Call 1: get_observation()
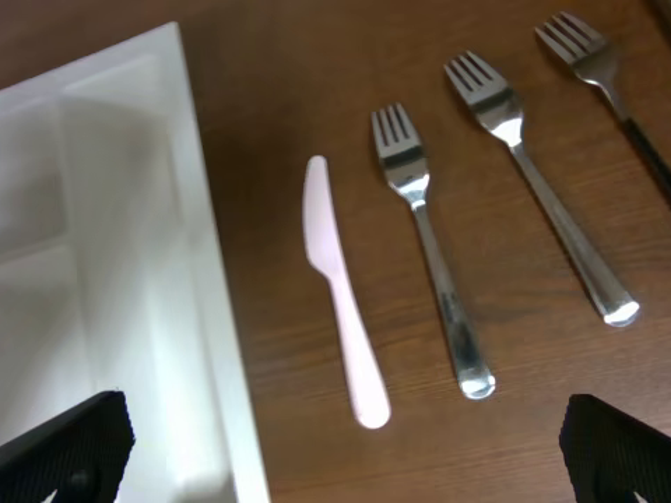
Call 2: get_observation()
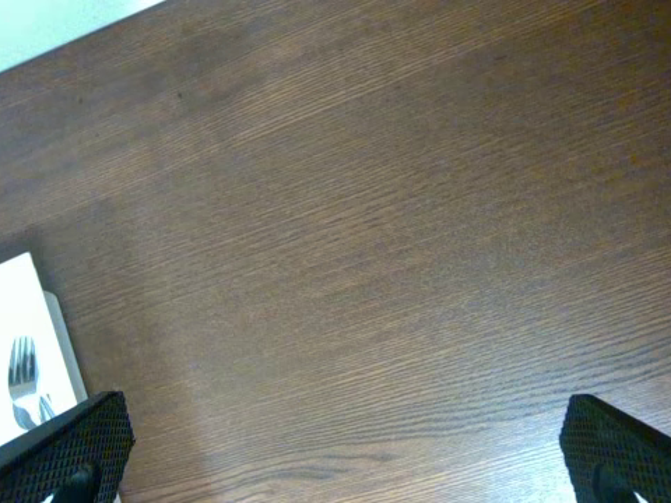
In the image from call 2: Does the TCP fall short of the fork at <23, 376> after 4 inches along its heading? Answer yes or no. yes
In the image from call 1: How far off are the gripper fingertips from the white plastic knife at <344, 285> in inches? 7.6
